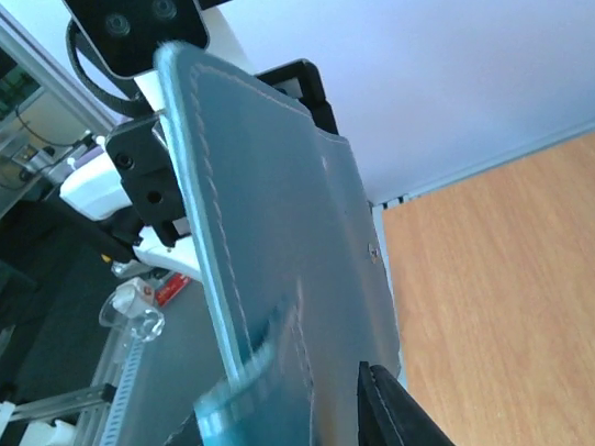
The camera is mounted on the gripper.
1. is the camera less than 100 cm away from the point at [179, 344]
yep
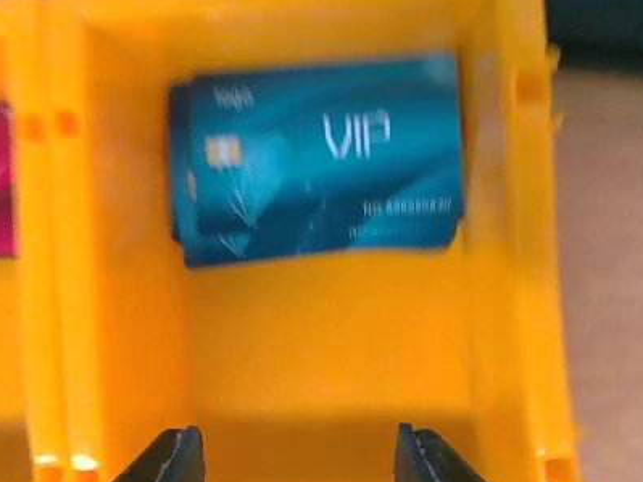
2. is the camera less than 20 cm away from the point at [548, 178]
yep
